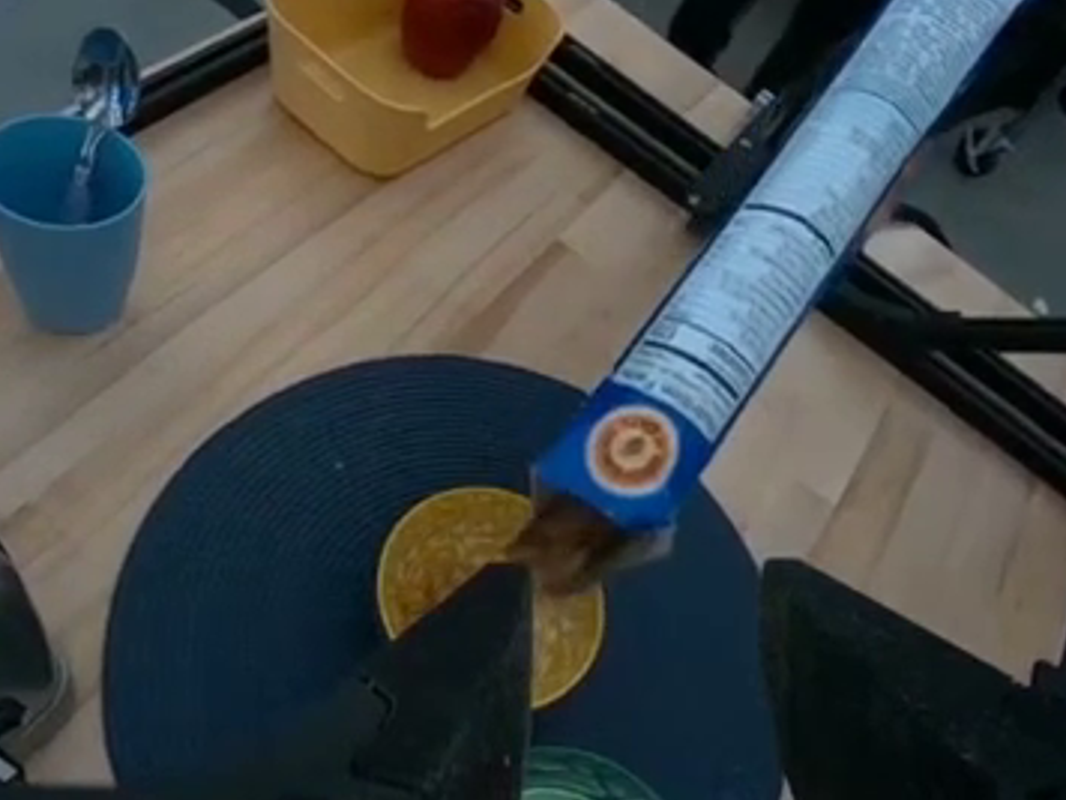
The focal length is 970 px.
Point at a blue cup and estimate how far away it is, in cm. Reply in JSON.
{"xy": [70, 259], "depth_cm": 48.2}
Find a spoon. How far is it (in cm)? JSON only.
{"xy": [103, 106], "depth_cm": 48.7}
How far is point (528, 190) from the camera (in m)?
0.75
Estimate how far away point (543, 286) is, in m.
0.70
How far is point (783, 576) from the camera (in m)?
0.10
